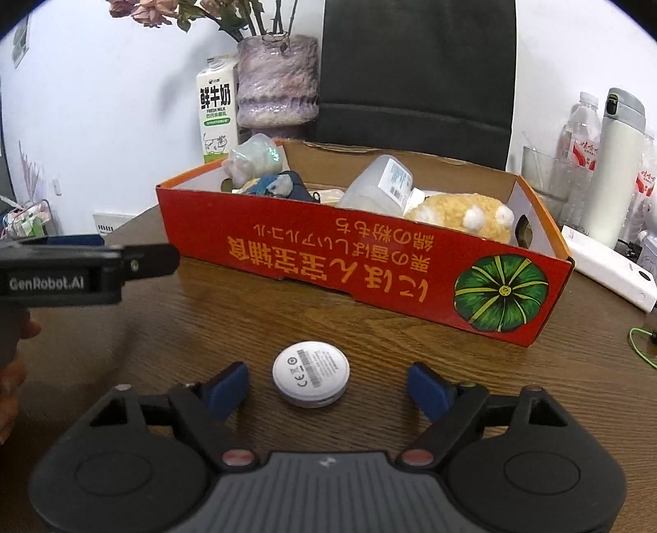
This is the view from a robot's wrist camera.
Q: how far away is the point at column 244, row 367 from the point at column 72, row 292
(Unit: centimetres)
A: roughly 9.0 centimetres
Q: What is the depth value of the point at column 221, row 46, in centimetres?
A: Looks like 43.0 centimetres.
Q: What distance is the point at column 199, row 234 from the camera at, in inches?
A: 9.5 inches from the camera.
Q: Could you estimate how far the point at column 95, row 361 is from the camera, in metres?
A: Depth: 0.166 metres.
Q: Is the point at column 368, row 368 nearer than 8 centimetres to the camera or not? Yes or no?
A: no
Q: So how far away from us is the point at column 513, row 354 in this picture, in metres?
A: 0.176 metres.
